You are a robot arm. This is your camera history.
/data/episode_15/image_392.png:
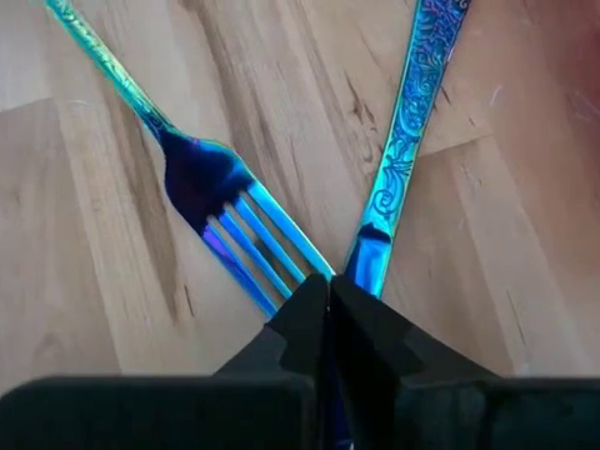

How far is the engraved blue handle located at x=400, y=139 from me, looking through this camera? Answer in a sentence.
From the lens, the engraved blue handle located at x=400, y=139 is about 127 mm away.
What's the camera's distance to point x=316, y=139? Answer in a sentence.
As far as I can tell, point x=316, y=139 is 130 mm from the camera.
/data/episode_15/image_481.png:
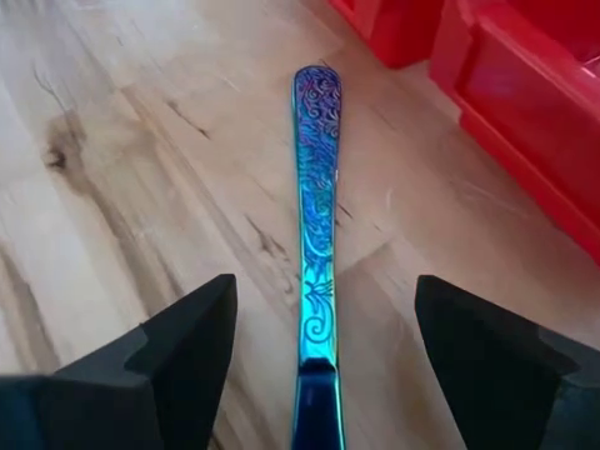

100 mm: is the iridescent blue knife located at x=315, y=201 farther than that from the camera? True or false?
True
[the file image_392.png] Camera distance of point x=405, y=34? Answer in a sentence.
The range from the camera to point x=405, y=34 is 136 mm.
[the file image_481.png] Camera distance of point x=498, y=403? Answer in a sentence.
Measured from the camera, point x=498, y=403 is 73 mm away.
